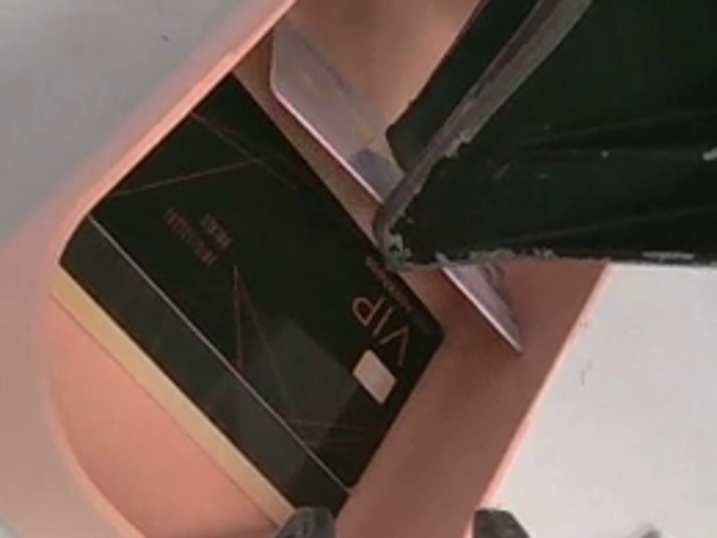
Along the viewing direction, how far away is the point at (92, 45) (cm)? Roughly 26 cm.
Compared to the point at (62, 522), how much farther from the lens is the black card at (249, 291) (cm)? Roughly 6 cm.
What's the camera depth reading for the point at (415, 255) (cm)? Roughly 25 cm.
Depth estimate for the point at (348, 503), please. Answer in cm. Roughly 26 cm.
